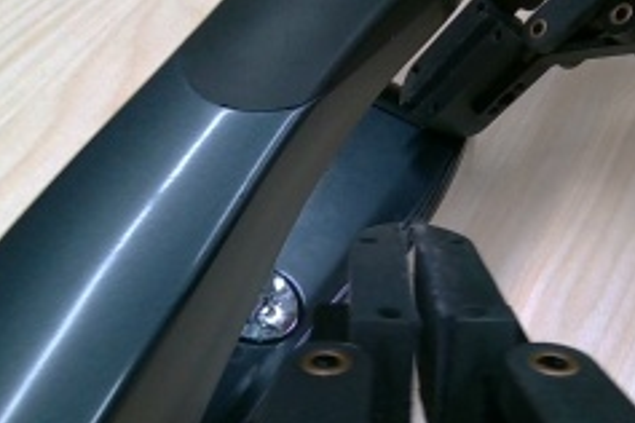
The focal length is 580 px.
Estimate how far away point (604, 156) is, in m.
0.216
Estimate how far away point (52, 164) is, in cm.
20.1
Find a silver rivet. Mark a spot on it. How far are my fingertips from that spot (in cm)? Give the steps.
Where the fingertips would meet: at (418, 286), depth ≈ 11.2 cm
Silver rivet: at (271, 311), depth ≈ 16.2 cm
Forward = object depth - fingertip depth = 16.2 - 11.2 = 5.0 cm
Right of the fingertips ≈ -3.6 cm
Down from the fingertips ≈ 0.8 cm
Straight-line distance = sqrt(forward^2 + right^2 + down^2) = sqrt(5.0^2 + (-3.6)^2 + 0.8^2) = 6.2 cm
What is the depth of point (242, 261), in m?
0.102
